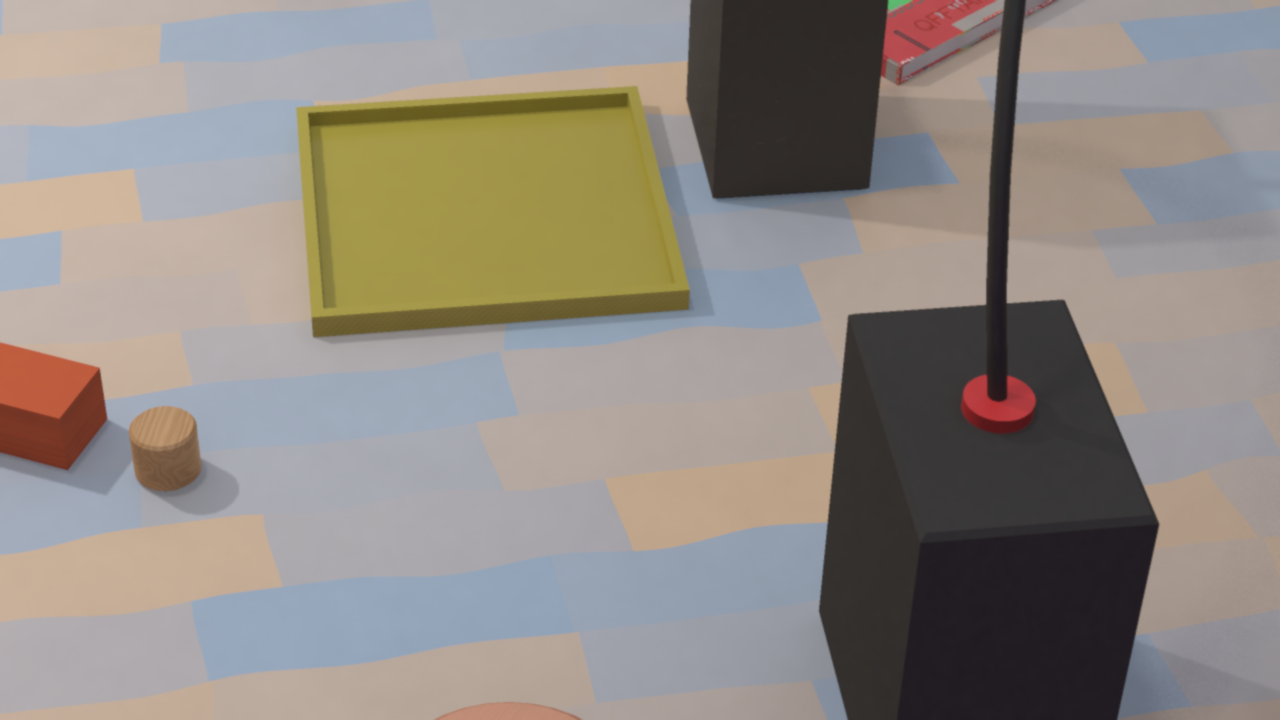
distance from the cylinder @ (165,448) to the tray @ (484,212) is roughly 20.5 centimetres
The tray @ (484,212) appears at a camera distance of 107.0 centimetres.
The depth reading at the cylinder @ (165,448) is 92.4 centimetres.
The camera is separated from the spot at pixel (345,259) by 104.3 centimetres.
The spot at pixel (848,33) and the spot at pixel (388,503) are 28.0 centimetres apart.
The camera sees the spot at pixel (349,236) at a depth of 105.5 centimetres.
